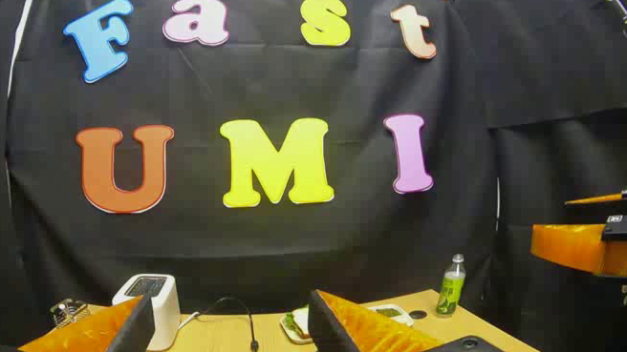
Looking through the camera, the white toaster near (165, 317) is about 54.7 cm away.
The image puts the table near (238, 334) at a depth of 66.0 cm.
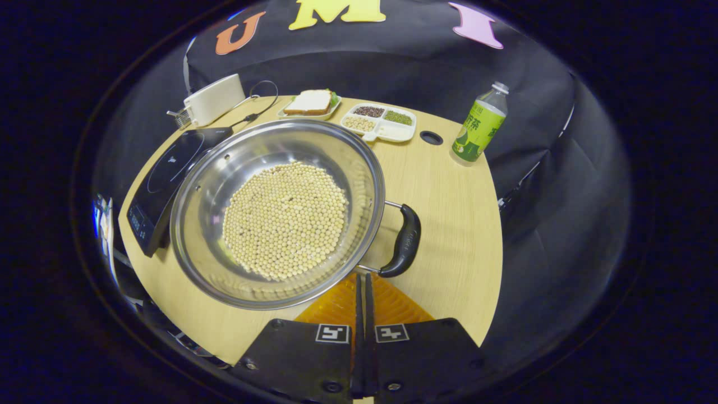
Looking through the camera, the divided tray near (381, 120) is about 36.1 cm away.
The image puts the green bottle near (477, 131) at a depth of 23.7 cm.
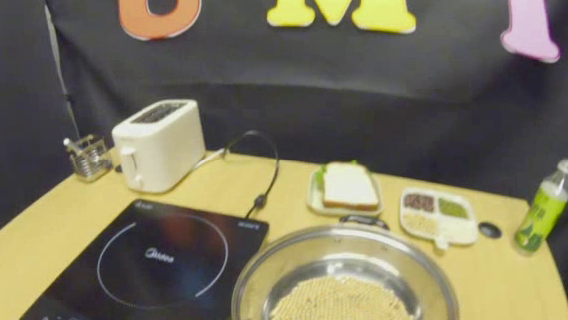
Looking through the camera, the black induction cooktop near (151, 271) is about 38.5 cm away.
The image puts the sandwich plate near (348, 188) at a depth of 63.2 cm.
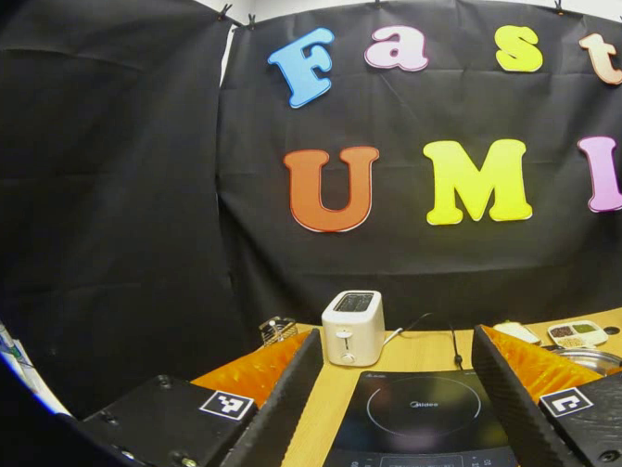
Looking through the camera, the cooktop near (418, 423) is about 36.0 cm away.
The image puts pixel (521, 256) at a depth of 71.4 cm.
